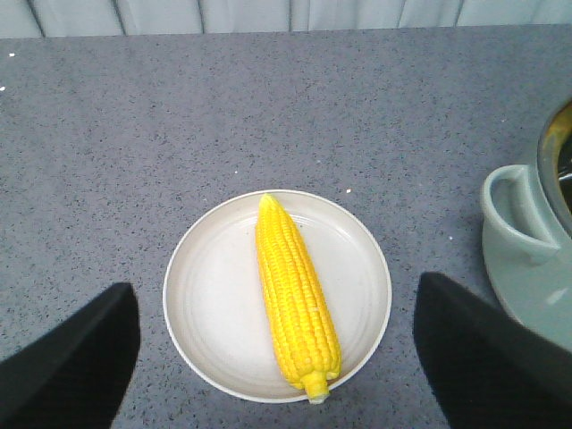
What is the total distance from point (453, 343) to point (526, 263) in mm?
261

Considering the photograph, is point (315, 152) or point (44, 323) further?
point (315, 152)

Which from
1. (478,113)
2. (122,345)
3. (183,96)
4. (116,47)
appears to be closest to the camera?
(122,345)

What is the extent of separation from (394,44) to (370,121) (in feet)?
0.531

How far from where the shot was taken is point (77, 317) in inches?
3.71

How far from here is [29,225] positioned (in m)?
0.461

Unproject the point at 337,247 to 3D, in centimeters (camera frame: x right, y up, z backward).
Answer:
(5.8, -4.8, -42.0)

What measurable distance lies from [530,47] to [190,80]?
463mm

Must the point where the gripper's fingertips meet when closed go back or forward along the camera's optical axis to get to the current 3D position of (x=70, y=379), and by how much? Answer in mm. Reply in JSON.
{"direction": "back", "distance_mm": 38}

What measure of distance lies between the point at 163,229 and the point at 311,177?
166 millimetres

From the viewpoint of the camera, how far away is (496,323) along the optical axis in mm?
92

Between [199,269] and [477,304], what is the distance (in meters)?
0.333

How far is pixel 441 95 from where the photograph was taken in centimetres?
56.0

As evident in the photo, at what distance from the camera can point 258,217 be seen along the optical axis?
1.366 feet

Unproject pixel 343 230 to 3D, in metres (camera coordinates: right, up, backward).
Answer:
(0.064, -0.032, -0.423)

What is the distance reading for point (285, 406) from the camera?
348 millimetres

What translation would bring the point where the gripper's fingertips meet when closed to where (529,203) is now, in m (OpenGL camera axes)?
(0.175, 0.025, -0.191)

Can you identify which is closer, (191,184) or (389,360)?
(389,360)

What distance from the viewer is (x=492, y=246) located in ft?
1.206

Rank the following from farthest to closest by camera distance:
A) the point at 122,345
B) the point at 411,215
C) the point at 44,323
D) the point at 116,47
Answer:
the point at 116,47
the point at 411,215
the point at 44,323
the point at 122,345

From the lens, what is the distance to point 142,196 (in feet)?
1.570

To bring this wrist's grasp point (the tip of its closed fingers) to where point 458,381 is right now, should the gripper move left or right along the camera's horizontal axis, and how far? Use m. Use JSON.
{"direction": "right", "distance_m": 0.040}

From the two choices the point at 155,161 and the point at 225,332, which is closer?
the point at 225,332

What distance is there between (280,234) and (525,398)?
0.316 metres

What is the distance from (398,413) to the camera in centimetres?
34.3

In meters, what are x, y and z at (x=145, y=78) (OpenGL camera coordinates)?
(-0.175, 0.158, -0.600)

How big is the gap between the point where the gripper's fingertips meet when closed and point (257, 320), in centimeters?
27.4
